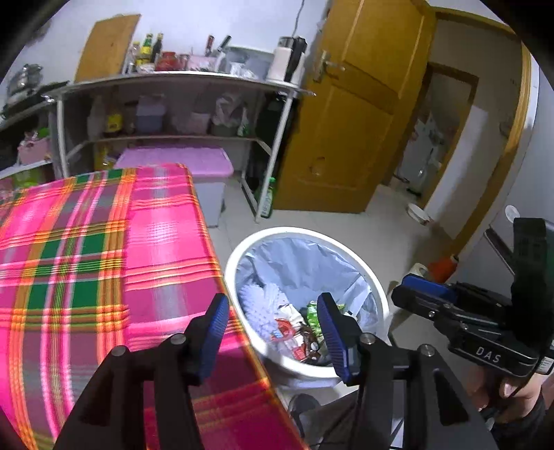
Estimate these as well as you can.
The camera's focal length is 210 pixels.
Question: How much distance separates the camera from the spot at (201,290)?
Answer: about 20.0 cm

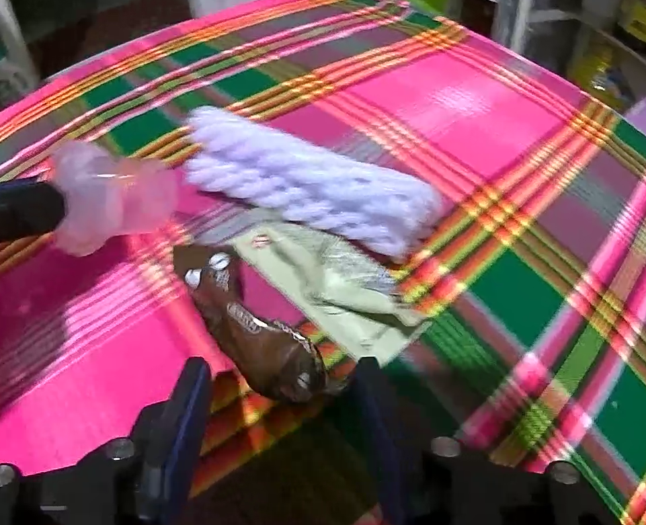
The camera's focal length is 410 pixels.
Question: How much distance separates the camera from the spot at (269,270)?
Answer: about 16.5 cm

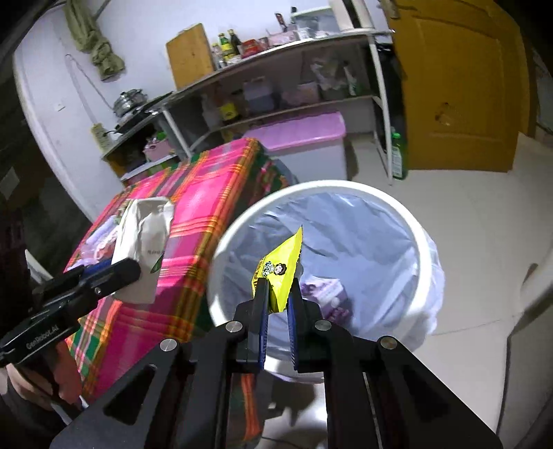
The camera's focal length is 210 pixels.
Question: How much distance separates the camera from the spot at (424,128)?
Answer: about 74.9 cm

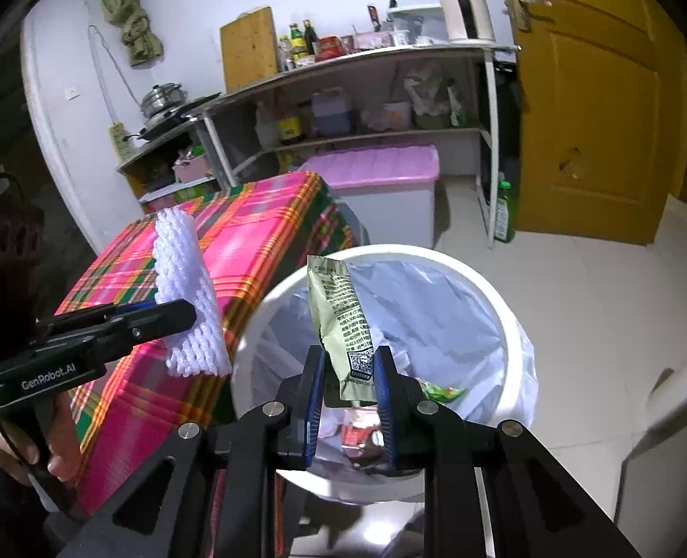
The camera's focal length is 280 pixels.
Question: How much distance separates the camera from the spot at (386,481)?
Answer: about 14.6 cm

